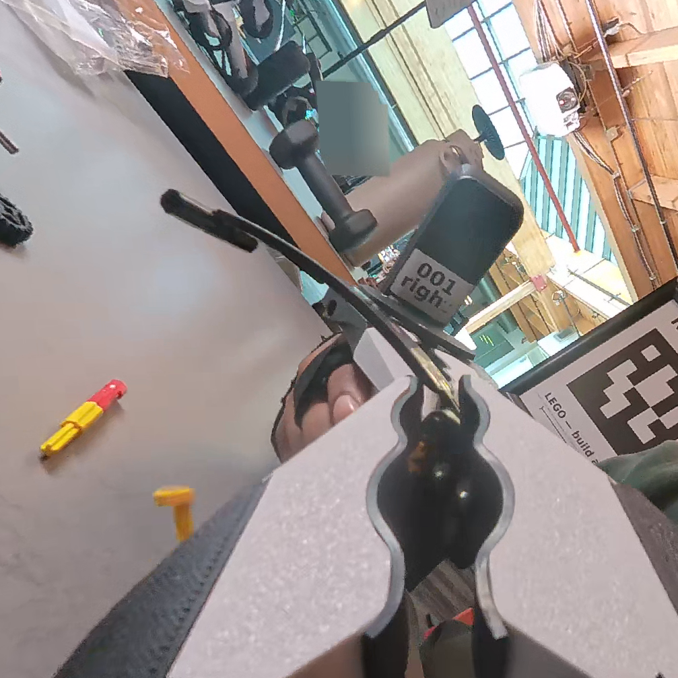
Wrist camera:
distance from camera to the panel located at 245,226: 17.9 centimetres
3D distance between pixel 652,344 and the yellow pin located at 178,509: 71.1 centimetres
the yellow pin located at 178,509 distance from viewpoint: 21.6 centimetres
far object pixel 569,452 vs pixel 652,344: pixel 652,344
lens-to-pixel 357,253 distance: 81.2 centimetres
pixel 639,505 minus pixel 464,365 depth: -17.1 centimetres
